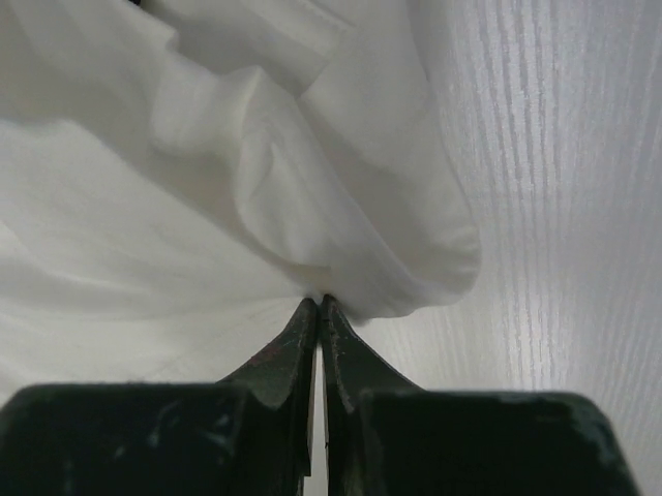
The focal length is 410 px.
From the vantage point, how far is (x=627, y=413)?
0.17 meters

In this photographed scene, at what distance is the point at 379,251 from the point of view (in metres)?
0.13

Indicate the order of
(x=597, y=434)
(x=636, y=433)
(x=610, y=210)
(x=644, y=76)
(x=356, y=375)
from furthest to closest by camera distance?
(x=636, y=433) → (x=610, y=210) → (x=644, y=76) → (x=356, y=375) → (x=597, y=434)

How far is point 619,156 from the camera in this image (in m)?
0.11

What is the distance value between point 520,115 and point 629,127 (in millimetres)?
29

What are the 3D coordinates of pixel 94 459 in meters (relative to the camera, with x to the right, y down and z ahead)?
(-0.018, 0.016, 0.030)

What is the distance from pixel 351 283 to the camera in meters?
0.14

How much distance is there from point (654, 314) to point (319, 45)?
0.477ft

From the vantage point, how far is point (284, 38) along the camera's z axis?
0.352 feet

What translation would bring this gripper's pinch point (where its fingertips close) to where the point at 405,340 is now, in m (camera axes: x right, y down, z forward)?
(0.035, 0.017, 0.022)

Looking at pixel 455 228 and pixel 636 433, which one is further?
pixel 636 433

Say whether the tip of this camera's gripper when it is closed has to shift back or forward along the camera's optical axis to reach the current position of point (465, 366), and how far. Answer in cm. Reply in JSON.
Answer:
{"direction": "forward", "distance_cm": 2.5}

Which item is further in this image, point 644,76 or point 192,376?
point 192,376

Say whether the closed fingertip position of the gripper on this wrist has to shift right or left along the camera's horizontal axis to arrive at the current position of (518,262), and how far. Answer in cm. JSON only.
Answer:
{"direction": "right", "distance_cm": 6.8}

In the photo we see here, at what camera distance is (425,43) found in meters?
0.10

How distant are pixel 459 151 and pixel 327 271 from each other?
0.06 meters

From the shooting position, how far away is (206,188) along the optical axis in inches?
5.24

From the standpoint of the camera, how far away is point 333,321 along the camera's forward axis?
0.386 feet

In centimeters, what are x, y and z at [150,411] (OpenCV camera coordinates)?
(-1.5, 1.3, 3.2)

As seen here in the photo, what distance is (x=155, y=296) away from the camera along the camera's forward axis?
0.526 feet

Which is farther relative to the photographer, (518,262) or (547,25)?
(518,262)

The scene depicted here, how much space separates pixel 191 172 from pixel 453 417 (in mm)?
119

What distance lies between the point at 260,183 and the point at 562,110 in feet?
0.29

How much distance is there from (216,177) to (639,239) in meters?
0.14

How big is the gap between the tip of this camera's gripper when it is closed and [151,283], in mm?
67

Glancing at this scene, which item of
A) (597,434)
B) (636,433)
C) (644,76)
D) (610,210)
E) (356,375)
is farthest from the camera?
(636,433)

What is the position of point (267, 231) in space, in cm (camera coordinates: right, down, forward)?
(-2.1, -0.6, 13.5)
